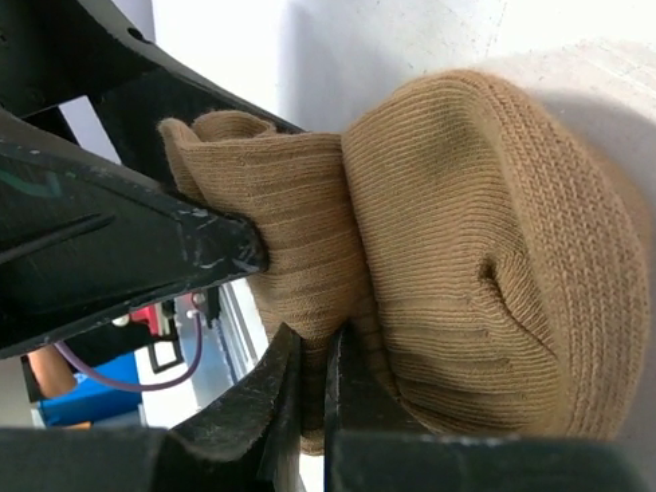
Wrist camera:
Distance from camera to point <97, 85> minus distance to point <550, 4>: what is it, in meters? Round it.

It's 0.10 metres farther away.

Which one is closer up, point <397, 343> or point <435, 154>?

Point <435, 154>, by the look of it.

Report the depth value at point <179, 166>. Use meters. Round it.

I'd say 0.13 metres.

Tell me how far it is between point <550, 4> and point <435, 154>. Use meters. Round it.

Around 0.03 metres, point to point.

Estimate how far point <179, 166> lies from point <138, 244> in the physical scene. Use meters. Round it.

They're about 0.02 metres apart.

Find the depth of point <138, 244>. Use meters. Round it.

Estimated at 0.13 metres.

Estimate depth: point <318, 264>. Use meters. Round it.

The depth is 0.13 metres.

